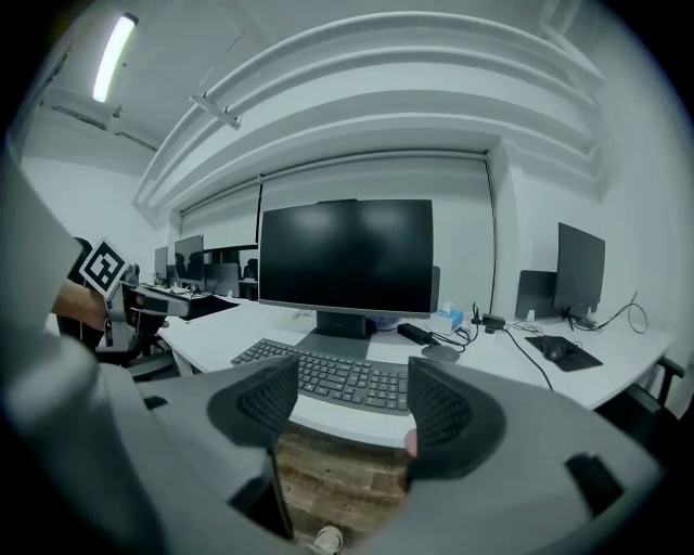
### I need to know which is nearer the camera, the spot at 418,402 or the keyboard at pixel 337,376.
The spot at 418,402

### The spot at 246,242 and the spot at 482,278: which is further from the camera?
The spot at 246,242

### Could you estimate how far the spot at 482,243 is from the camera?
86 cm

### Which has the lower depth value, the spot at 476,143 or the spot at 308,182?
The spot at 476,143

